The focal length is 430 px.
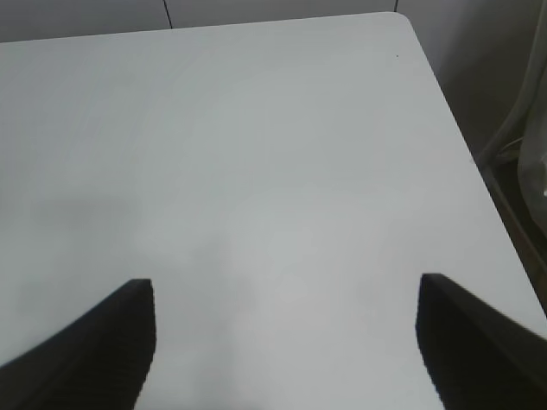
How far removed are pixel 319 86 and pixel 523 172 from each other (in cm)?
33.8

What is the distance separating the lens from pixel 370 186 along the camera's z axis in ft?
1.419

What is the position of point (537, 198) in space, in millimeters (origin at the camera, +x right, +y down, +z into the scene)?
(369, -10, 608)

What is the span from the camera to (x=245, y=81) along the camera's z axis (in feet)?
1.728

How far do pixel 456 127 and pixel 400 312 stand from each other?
0.765 ft

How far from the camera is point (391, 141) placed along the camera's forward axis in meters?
0.468

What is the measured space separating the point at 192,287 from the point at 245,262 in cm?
5.1

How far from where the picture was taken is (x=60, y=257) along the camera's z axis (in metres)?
0.391

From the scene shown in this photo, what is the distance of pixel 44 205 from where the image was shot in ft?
1.393

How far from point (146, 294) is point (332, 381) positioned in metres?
0.254

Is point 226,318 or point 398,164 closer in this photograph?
point 226,318

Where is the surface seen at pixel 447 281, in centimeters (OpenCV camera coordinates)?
(4.4, 1.9, 11.1)

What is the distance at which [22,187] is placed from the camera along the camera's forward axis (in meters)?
0.437

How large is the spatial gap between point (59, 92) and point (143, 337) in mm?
495

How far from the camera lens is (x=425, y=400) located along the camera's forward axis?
32.3 centimetres

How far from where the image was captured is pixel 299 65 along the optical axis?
1.783ft

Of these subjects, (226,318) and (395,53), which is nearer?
(226,318)

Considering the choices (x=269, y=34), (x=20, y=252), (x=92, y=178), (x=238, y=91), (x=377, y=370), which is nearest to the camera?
(x=377, y=370)

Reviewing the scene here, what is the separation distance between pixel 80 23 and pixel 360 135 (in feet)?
1.540

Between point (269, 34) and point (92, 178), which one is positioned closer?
point (92, 178)

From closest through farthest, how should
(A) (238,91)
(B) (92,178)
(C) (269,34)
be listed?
(B) (92,178)
(A) (238,91)
(C) (269,34)

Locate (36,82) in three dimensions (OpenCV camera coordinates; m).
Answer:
(-0.290, -0.150, 0.531)

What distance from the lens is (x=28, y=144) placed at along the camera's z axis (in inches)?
18.57
